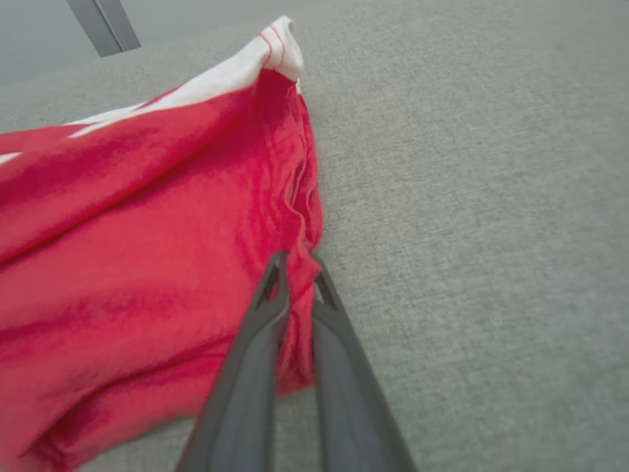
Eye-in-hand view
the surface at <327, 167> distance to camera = 14.7 centimetres
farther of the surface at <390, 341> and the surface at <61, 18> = The surface at <61, 18>
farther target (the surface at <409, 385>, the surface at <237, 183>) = The surface at <237, 183>
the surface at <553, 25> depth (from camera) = 21.2 centimetres
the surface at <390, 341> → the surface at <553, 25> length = 23.7 centimetres
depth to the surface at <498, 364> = 10.0 centimetres
